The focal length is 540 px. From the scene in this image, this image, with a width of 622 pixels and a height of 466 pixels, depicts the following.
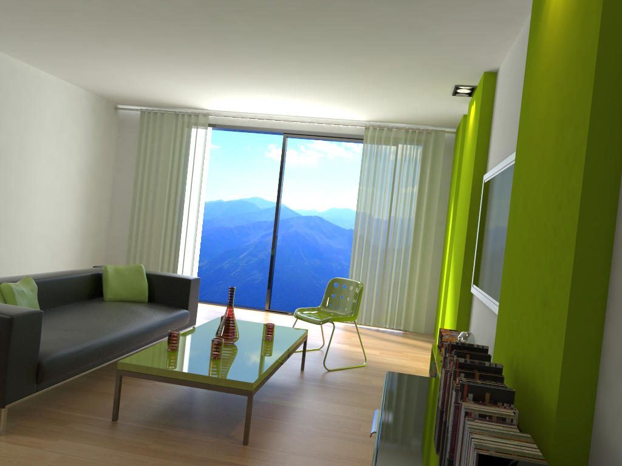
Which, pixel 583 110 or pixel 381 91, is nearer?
pixel 583 110

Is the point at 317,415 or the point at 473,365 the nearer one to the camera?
the point at 473,365

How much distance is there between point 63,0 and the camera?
3802 millimetres

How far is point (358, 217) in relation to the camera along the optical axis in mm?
6978

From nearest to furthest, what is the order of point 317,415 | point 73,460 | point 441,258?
point 73,460, point 317,415, point 441,258

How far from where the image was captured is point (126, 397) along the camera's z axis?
11.4ft

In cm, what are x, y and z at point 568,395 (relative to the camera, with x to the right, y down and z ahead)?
(75, 47, 157)

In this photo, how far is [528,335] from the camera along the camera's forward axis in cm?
200

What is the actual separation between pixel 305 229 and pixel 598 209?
469 inches

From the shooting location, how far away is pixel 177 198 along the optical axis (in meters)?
7.36

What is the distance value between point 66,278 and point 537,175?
146 inches

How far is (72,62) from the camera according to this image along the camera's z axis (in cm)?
552

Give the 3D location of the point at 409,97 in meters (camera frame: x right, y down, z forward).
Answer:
(1.00, -1.38, 5.51)

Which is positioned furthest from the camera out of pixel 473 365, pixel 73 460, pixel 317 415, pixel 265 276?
pixel 265 276

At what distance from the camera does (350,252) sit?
43.7 feet

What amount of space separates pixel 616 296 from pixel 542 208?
58cm

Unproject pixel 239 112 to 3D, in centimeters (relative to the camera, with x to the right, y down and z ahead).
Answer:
(-96, -162, 722)

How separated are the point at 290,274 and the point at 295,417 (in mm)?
10031

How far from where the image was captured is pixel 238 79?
18.0 feet

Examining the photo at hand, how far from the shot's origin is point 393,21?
3559mm

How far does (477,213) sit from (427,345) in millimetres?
2292

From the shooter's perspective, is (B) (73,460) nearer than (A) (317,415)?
Yes

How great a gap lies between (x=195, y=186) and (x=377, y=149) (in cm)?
250
